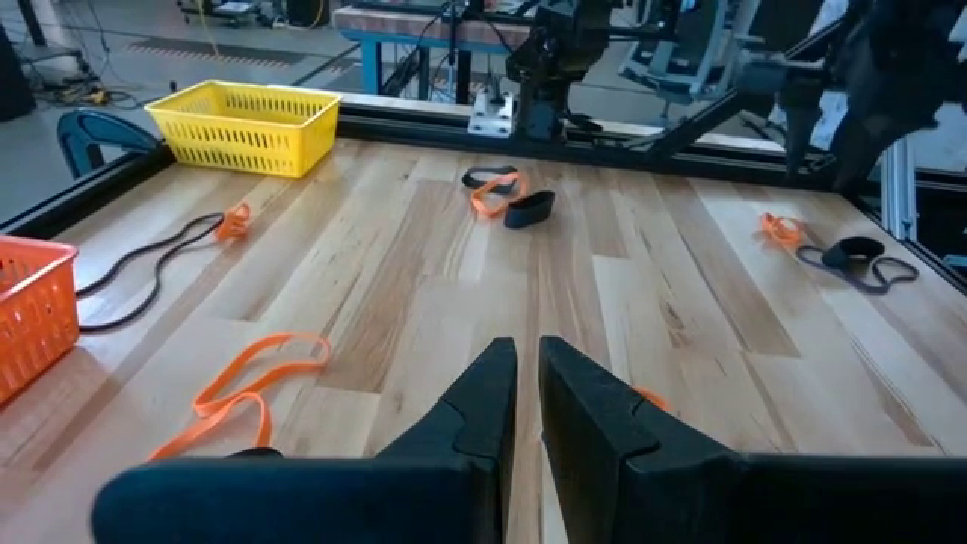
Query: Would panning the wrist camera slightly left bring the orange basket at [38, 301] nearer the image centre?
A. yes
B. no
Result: A.
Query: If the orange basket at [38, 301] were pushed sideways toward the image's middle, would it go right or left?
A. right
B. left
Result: A.
